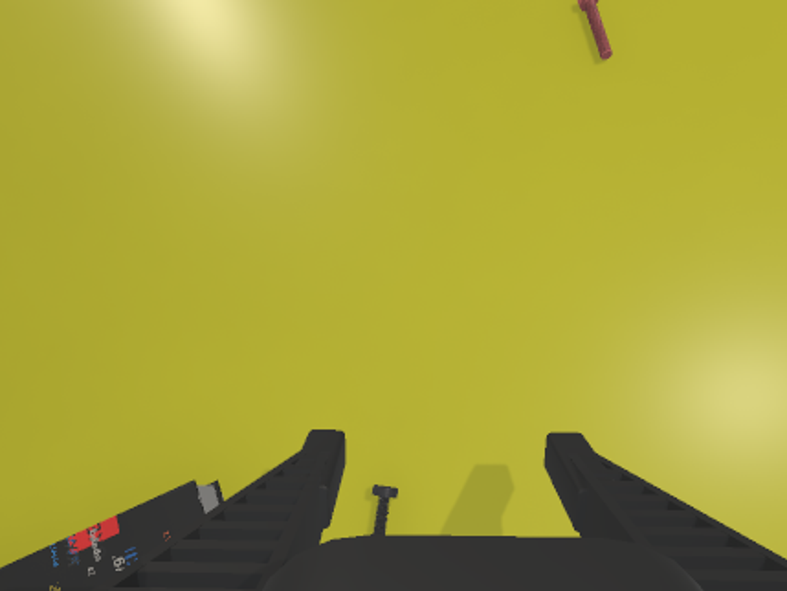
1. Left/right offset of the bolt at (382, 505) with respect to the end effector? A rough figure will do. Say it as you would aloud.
two centimetres to the left
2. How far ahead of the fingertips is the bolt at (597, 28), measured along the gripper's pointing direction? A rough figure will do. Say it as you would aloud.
twelve centimetres
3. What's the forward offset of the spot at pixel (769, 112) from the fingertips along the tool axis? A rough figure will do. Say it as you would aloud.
nine centimetres
